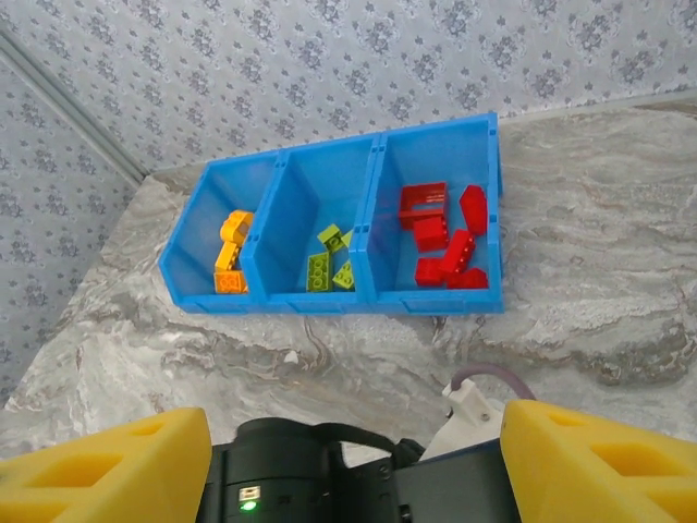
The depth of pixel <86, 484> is 7.1 cm.
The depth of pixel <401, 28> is 61.8 cm.
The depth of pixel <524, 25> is 58.1 cm.
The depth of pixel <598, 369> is 42.9 cm.
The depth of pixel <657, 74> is 59.8 cm.
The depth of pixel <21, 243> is 78.9 cm.
